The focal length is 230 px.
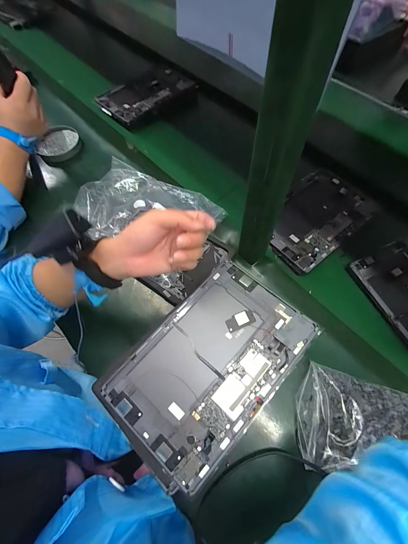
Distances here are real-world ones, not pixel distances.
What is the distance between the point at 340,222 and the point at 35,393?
0.574 meters

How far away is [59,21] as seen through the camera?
1.035 m

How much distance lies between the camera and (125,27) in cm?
104.2

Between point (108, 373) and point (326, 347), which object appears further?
point (326, 347)

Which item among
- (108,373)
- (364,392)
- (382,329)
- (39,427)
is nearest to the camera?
(39,427)

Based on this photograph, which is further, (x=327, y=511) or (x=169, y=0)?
(x=169, y=0)

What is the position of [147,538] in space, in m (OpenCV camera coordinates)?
(-0.052, 0.254, 0.193)

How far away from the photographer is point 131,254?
284 mm

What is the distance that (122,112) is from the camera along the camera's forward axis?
702 millimetres

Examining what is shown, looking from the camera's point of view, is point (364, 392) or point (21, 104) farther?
point (21, 104)

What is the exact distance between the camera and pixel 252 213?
1.149ft

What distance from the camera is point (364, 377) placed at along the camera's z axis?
0.355 metres

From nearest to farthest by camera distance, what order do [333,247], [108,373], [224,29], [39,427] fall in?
[39,427]
[108,373]
[333,247]
[224,29]

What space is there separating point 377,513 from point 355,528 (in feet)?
0.089

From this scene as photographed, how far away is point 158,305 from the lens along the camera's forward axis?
457mm

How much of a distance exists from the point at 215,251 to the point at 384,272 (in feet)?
1.096

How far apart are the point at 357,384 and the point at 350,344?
0.065 m

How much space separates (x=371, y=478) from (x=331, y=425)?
0.451 ft

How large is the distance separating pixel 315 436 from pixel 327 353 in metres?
0.130

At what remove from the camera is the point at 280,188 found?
315mm

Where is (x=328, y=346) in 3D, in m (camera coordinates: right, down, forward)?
(0.213, 0.132, 0.374)

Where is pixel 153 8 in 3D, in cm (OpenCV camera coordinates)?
(-19.1, -103.1, 109.7)

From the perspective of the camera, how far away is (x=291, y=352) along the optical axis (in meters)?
0.289
